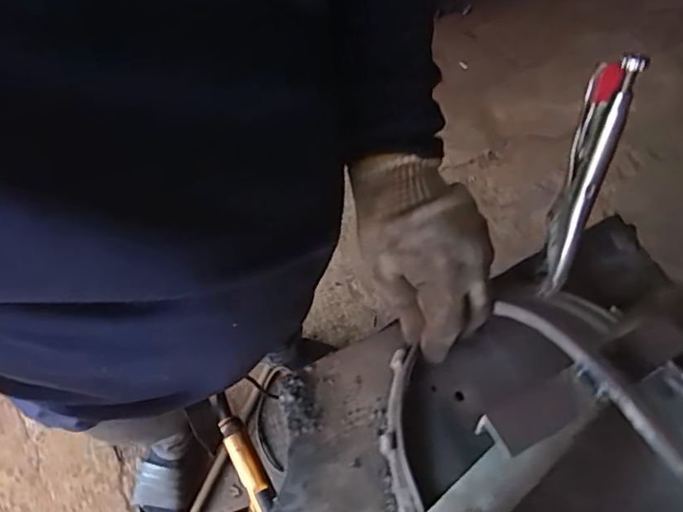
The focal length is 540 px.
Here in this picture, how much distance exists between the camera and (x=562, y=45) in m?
1.843

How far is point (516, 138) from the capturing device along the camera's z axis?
1.765 meters

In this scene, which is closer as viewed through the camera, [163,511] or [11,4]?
[11,4]

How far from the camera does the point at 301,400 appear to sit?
0.385 m

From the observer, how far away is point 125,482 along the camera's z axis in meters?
1.098

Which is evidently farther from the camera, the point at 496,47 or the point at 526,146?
the point at 496,47

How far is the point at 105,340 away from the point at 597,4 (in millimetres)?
2040

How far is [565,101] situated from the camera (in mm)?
1779

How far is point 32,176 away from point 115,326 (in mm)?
127

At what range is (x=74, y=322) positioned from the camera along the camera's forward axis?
10.19 inches

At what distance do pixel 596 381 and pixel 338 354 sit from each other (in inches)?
6.80

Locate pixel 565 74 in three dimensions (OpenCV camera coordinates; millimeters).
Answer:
(739, -603, 1817)

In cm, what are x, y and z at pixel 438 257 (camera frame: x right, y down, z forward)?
(6.3, 0.1, 35.9)

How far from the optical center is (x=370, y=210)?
381 mm

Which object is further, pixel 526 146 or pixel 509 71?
pixel 509 71

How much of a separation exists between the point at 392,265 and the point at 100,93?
0.775 ft

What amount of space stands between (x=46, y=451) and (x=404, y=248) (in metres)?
1.071

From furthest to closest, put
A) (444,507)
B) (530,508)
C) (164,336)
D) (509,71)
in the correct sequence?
(509,71) > (530,508) > (444,507) > (164,336)

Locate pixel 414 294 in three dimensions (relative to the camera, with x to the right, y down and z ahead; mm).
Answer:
(51, 27, 384)

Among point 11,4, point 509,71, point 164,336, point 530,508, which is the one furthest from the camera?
point 509,71

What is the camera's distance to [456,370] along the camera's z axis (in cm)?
42.9

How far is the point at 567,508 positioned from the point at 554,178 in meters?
1.331

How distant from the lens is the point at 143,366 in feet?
1.047
